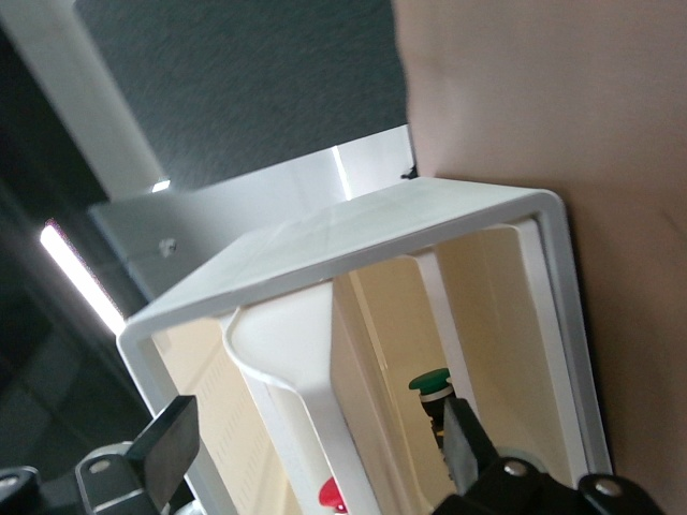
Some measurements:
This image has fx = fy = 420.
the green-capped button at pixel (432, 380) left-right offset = 7.8 centimetres to the right.
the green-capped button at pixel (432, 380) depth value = 33.2 centimetres.
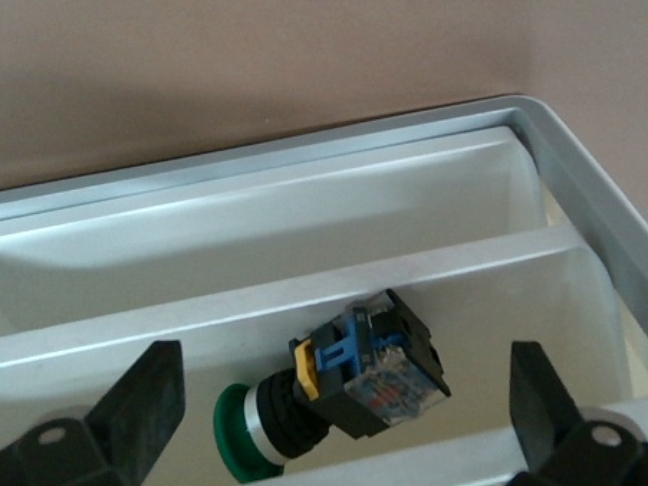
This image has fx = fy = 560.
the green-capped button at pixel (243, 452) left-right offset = 3.8 centimetres to the left.
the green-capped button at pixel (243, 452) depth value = 19.2 centimetres.
